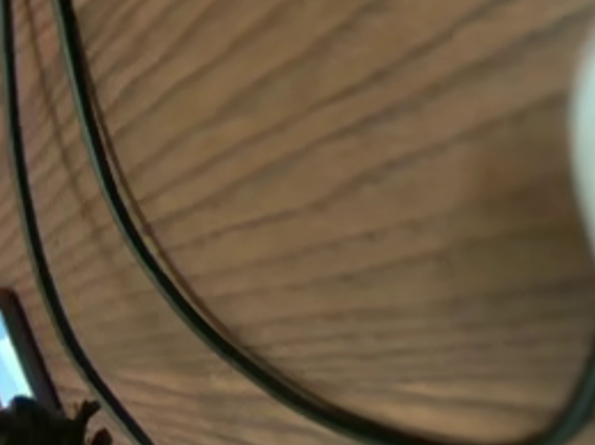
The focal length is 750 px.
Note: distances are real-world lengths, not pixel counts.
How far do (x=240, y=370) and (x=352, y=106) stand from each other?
105mm

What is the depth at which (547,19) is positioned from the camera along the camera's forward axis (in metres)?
0.112

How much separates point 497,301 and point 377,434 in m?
0.063

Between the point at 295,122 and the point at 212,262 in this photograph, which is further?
the point at 212,262

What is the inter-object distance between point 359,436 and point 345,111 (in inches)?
3.44

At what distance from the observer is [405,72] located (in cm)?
14.0

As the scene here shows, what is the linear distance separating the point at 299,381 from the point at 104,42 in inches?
4.43

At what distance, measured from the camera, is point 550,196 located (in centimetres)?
12.4

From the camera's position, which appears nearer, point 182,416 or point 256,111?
point 256,111

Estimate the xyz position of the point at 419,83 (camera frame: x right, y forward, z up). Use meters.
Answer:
(0.023, 0.138, 0.026)

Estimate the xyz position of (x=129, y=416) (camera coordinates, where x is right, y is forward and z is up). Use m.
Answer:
(-0.065, 0.325, -0.077)

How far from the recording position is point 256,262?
20.8 cm

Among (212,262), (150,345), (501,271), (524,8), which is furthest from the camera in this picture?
(150,345)

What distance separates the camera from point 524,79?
119 mm

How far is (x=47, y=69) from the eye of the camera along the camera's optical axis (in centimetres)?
26.6

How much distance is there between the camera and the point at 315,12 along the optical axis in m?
0.154

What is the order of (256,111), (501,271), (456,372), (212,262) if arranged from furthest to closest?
1. (212,262)
2. (256,111)
3. (456,372)
4. (501,271)

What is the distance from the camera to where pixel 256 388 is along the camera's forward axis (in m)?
0.233

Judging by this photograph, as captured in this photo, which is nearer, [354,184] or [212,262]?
[354,184]

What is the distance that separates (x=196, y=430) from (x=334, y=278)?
121 millimetres

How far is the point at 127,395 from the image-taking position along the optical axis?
31.8cm

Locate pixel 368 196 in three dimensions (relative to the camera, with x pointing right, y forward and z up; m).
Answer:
(0.016, 0.161, 0.006)
